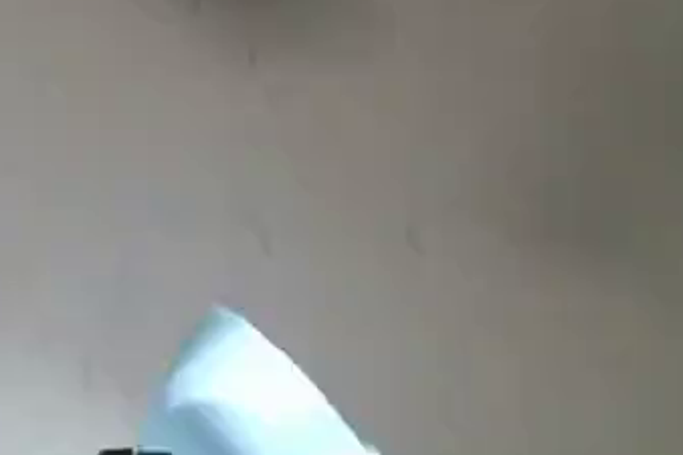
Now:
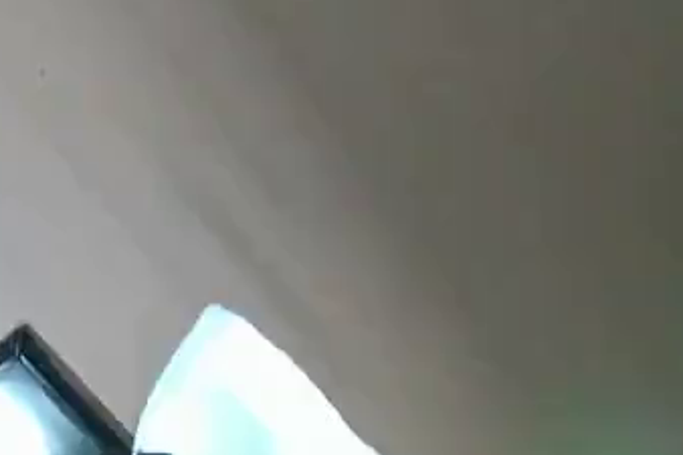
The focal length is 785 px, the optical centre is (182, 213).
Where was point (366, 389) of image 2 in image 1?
out of view
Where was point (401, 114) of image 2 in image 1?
out of view
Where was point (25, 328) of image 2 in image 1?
out of view
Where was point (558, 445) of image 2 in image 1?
out of view
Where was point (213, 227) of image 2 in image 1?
out of view
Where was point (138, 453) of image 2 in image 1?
on the gripper
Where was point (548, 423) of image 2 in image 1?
out of view
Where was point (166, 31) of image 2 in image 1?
out of view
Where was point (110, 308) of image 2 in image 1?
out of view
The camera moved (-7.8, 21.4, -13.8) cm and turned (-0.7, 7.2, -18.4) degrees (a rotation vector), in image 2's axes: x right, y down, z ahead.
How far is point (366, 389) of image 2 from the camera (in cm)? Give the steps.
Same point in image 1: out of view, so can't triangulate
Depth: about 54.3 cm
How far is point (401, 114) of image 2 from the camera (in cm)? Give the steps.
Same point in image 1: out of view, so can't triangulate
Depth: about 47.9 cm
